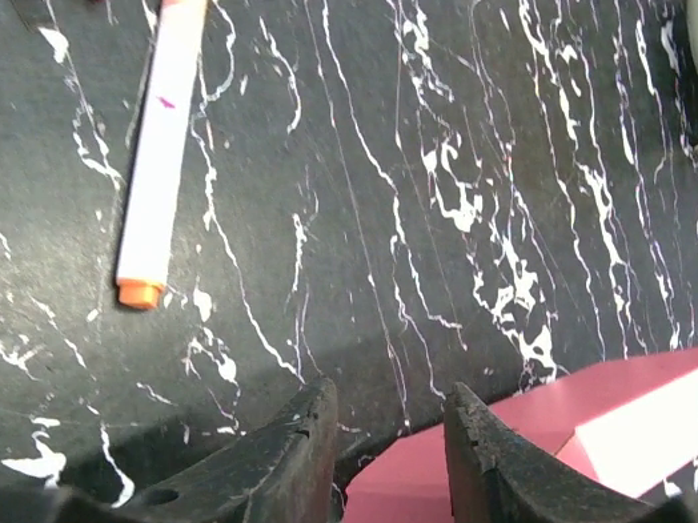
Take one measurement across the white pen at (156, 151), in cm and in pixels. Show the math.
Real span ~ 1.3 cm
Edges: (137, 149), (183, 155)
Apparent span = sqrt((183 - 137)**2 + (155 - 149)**2) = 46 px
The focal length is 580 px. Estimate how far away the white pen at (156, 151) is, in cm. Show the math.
Distance from the camera = focal length * real span / apparent span = 580 * 1.3 / 46 = 16.4 cm
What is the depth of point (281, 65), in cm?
20.7
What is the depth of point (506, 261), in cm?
28.5
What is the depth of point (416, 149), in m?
0.249
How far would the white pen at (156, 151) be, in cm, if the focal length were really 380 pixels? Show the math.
Distance from the camera = focal length * real span / apparent span = 380 * 1.3 / 46 = 10.7 cm
